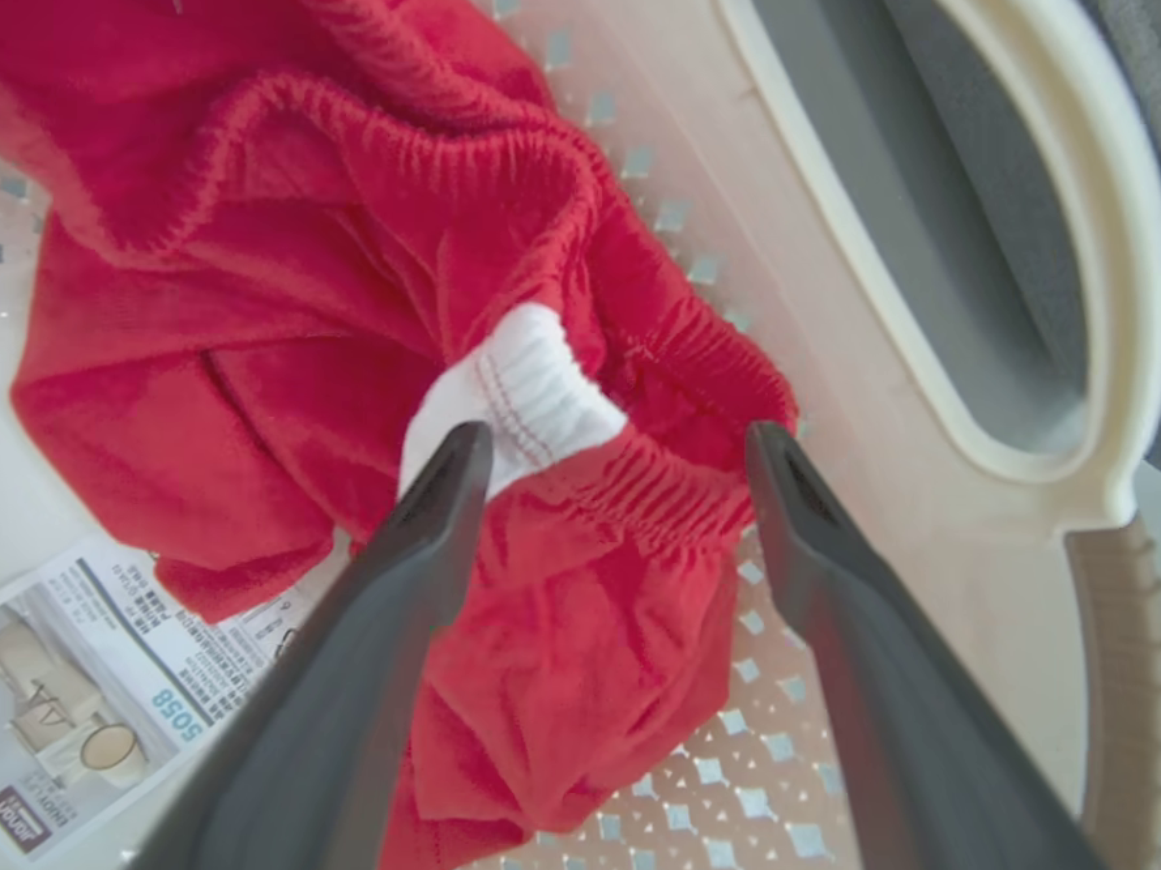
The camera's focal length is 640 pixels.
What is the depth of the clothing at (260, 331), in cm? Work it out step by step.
Actual size ≈ 11.7 cm
Opposite edges: (67, 481), (555, 105)
Apparent size = √((555 - 67)² + (481 - 105)²) = 616 px
Depth = focal length × actual size / apparent size = 640 × 11.7 / 616 = 12.2 cm
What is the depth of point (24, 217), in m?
0.126
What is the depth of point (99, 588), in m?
0.143
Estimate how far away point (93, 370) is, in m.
0.123
